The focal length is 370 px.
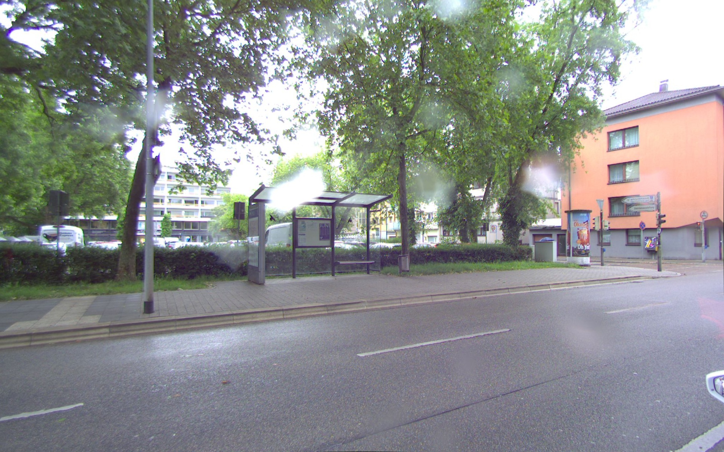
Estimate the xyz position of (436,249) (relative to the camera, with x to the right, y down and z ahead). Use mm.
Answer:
(3582, 980, 18680)

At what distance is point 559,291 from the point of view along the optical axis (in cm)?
1080

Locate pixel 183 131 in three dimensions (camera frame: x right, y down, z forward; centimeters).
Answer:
(-736, -379, 1508)

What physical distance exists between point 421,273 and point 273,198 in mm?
5828

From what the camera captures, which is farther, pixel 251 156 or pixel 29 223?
pixel 29 223

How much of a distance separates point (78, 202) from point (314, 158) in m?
29.9

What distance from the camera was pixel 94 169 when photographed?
45.2m

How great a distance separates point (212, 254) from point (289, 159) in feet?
95.1

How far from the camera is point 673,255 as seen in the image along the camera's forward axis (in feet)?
94.2

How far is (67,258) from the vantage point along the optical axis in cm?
1112

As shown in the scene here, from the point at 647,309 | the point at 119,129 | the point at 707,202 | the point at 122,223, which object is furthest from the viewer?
the point at 707,202

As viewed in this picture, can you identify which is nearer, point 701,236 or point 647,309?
point 647,309

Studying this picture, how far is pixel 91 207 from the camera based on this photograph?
60779 mm

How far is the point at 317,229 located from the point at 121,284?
6048mm

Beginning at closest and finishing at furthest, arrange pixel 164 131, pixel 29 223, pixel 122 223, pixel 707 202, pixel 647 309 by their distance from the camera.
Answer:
pixel 647 309 < pixel 122 223 < pixel 164 131 < pixel 707 202 < pixel 29 223

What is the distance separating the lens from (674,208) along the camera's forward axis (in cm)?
2853

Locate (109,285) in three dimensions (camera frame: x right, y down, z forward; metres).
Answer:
(-6.55, 1.39, 9.52)

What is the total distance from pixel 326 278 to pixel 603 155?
31575mm

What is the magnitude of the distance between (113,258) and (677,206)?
36.0 m

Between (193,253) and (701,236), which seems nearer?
(193,253)

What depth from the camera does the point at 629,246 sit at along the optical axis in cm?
3123

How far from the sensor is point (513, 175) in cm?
2084

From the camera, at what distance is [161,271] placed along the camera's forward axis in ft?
40.6
